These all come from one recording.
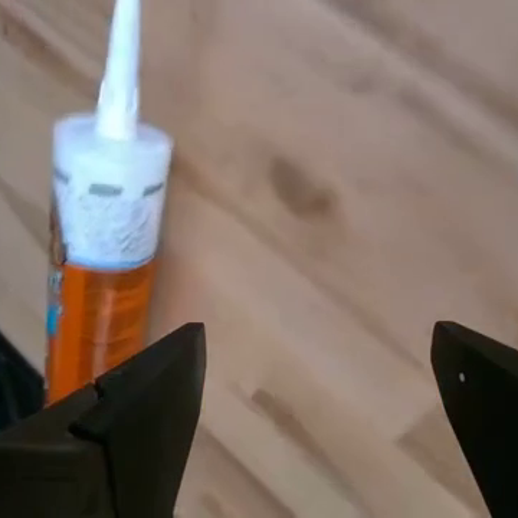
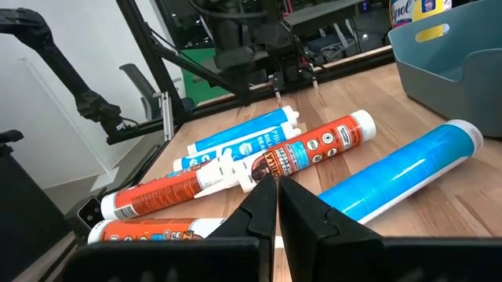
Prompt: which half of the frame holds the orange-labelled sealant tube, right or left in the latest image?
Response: right

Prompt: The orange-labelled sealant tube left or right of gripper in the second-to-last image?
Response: left

